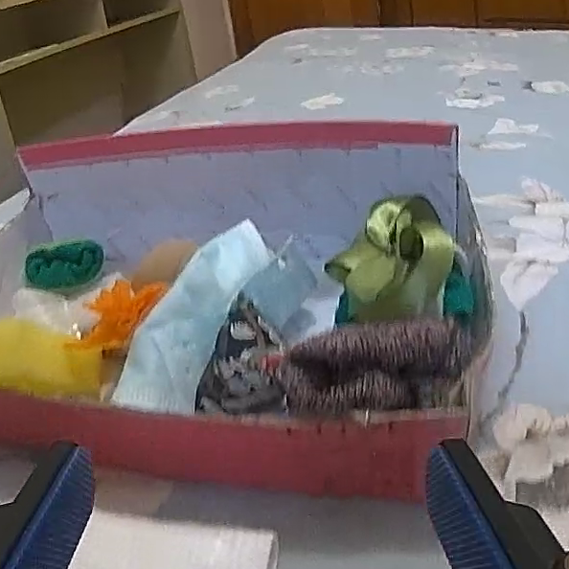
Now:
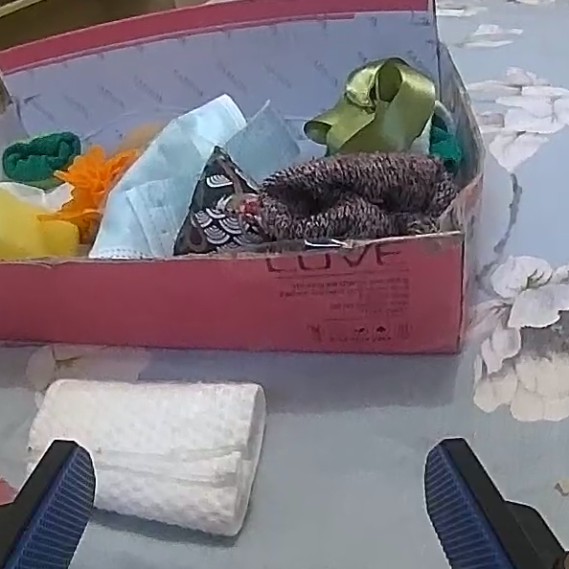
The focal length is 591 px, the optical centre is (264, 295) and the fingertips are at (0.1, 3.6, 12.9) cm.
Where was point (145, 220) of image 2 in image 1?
[169, 361]
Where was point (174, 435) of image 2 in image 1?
out of view
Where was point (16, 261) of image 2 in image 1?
[44, 398]
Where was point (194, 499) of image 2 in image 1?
out of view
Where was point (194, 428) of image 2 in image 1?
out of view
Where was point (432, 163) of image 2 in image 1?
[446, 330]
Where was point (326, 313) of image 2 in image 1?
[338, 468]
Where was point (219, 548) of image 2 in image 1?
out of view
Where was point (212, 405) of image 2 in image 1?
[230, 554]
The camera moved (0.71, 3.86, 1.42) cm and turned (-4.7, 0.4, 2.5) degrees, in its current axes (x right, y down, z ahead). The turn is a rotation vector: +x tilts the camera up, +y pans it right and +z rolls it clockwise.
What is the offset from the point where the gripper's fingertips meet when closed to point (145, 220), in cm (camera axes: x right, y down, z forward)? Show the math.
Match in image 1: (169, 361)
Lens distortion: small
Without the rotation = (169, 361) rotated by (4.7, -0.4, -2.5) degrees = (167, 316)
Parallax in y = 316 - 220 = 96 px
Pixels from centre = 316 - 295 = 21 px
Depth = (focal length · move down - pixels from centre · move ahead) / parallax = (591 · 3.86 - 21 · 1.42) / 96 = (2281.26 - 29.82) / 96 = 2251.44 / 96 = 23.5 cm
Right of the camera = (x - centre x) · depth / focal length = (145 - 264) · 23.5 / 591 = -4.7 cm
Down from the camera = (y - centre y) · depth / focal length = (220 - 295) · 23.5 / 591 = -3.0 cm
From the fingertips = (right, down, depth) - fingertips = (-4.7, -3.0, 23.5) - (0.1, 3.6, 12.9) = (-4.8, -6.6, 10.6) cm
Between the fingers? no
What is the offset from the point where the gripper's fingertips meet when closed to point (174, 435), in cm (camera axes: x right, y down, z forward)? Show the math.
Match in image 1: out of view, so can't triangulate
Estimated depth ≈ 17.6 cm
Right of the camera = (x - centre x) · depth / focal length = (174 - 264) · 17.6 / 591 = -2.7 cm
Down from the camera = (y - centre y) · depth / focal length = (435 - 295) · 17.6 / 591 = 4.2 cm
From the fingertips = (right, down, depth) - fingertips = (-2.7, 4.2, 17.6) - (0.1, 3.6, 12.9) = (-2.8, 0.6, 4.7) cm
Between the fingers? no
